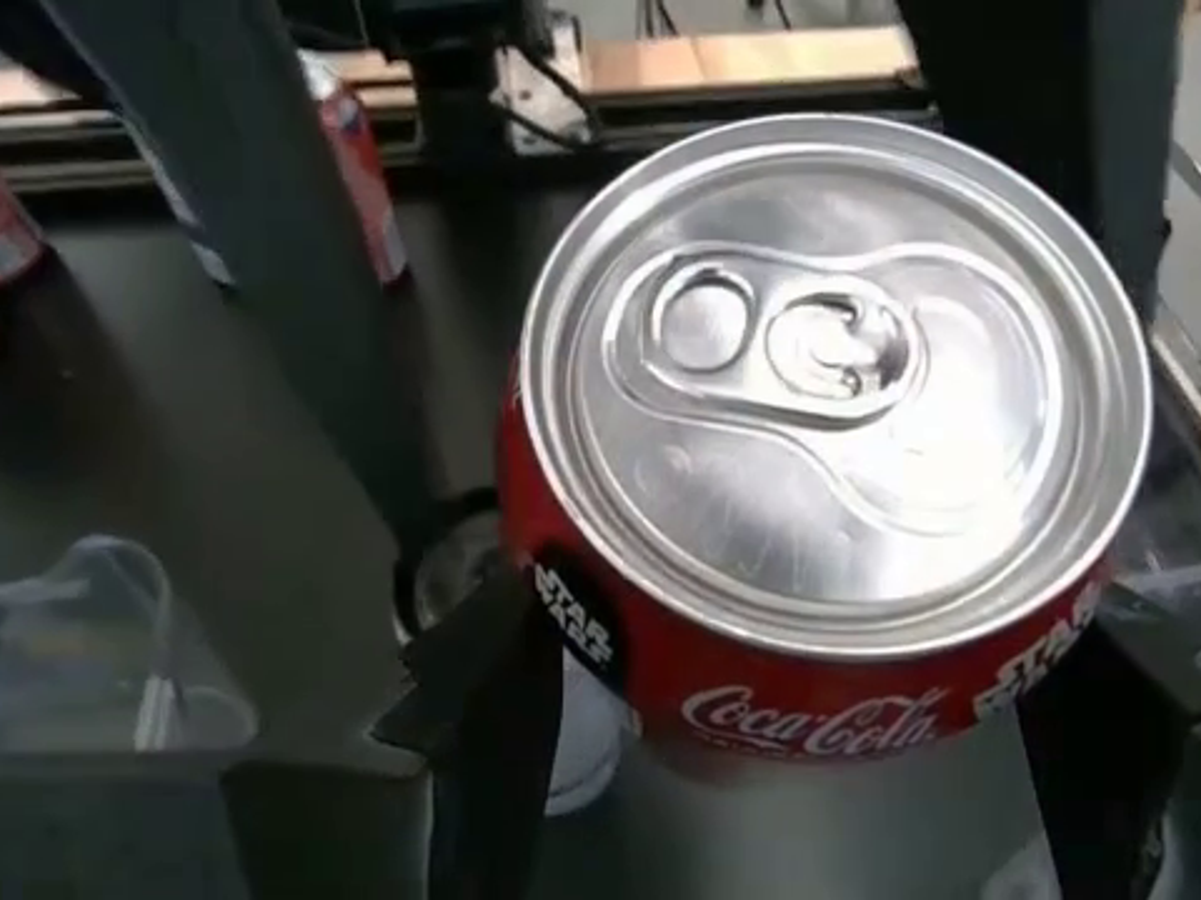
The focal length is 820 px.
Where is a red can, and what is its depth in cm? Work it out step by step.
Pixel: (826, 436)
Edge pixels: (501, 444), (1151, 432)
Apparent span = √((1151 - 501)² + (444 - 432)²) = 650 px
Actual span ≈ 5.7 cm
Distance from the camera = focal length × actual span / apparent span = 820 × 5.7 / 650 = 7.2 cm
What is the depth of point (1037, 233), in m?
0.078
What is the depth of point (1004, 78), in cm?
9.9
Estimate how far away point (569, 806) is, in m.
0.314
